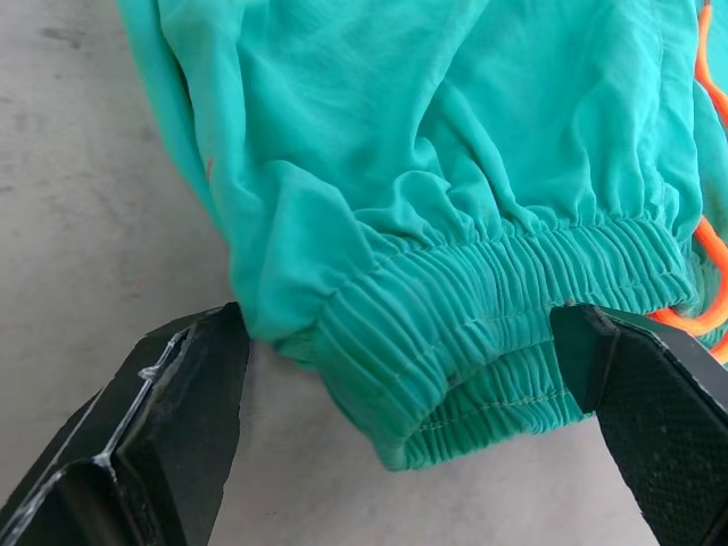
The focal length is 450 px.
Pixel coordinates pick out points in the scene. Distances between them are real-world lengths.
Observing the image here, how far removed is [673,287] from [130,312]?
13.1cm

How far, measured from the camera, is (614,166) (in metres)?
0.12

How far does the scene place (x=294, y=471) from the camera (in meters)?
0.10

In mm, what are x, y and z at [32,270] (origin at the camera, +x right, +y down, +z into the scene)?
(-64, 0, 85)

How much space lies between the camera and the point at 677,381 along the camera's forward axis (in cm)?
6.5

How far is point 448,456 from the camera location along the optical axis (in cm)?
10.2

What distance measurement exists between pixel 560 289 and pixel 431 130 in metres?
0.05

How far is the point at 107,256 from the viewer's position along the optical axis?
91 millimetres

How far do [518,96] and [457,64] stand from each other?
20 millimetres

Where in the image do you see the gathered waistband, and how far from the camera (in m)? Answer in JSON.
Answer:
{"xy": [501, 319], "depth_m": 0.097}

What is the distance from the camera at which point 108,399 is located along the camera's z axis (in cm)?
6.3

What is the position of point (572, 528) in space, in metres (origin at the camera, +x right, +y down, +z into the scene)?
(0.059, 0.072, 0.122)

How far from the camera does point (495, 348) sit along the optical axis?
0.307 feet

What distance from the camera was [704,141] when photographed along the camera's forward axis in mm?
150

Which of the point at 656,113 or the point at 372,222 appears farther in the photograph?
the point at 656,113

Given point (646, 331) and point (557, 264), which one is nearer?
point (646, 331)

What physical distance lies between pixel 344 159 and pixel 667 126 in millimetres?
113

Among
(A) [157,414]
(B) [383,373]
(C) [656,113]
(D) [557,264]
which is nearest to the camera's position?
(A) [157,414]
